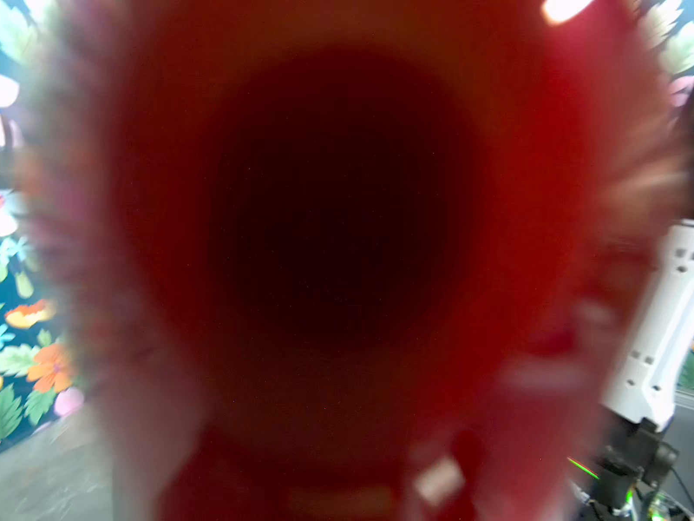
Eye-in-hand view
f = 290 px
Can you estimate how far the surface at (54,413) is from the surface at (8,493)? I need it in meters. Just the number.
0.135
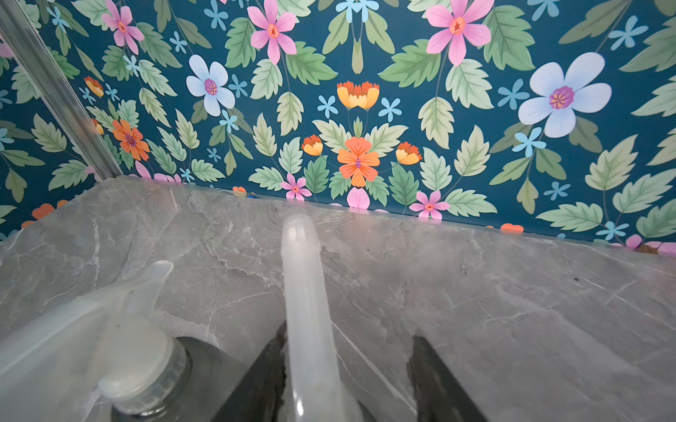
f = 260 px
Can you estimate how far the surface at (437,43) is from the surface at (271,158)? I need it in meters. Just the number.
0.300
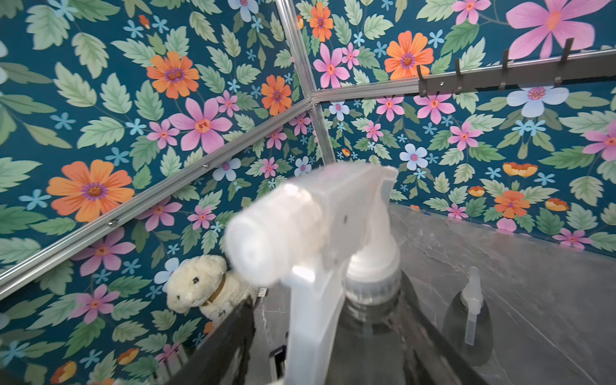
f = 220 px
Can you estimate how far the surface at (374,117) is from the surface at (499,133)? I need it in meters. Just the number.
0.315
